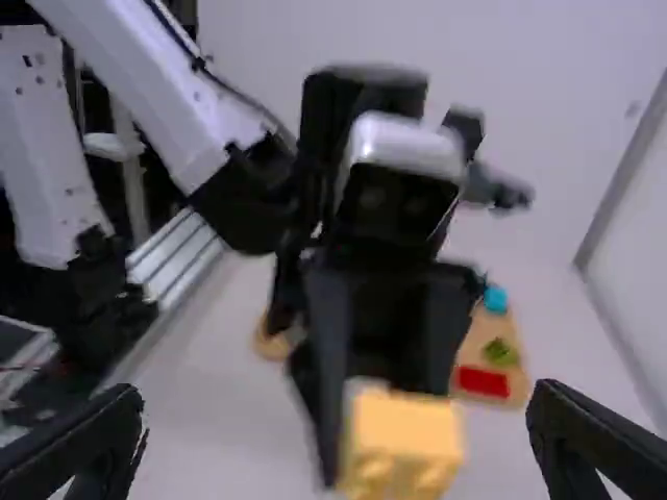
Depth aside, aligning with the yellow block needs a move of 0.8 in right and 1.0 in down.
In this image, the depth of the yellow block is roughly 4.5 in.
